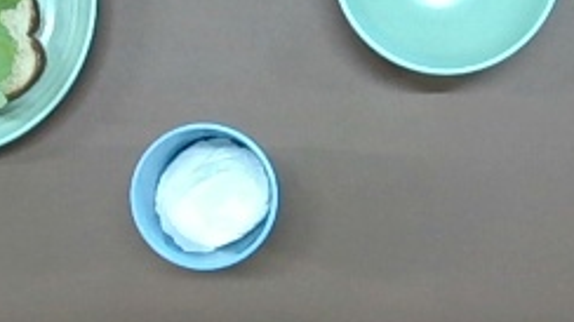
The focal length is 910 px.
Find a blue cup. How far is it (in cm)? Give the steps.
Location: (165, 149)
Edge pixels: (203, 123), (203, 269)
Size in the image = 269 - 123 = 146 px
Actual size ≈ 8.5 cm
Depth = focal length * actual size / size in the image = 910 * 8.5 / 146 = 53.0 cm
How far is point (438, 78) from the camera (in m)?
0.589
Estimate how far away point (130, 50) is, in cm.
58.8
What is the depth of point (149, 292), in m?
0.597
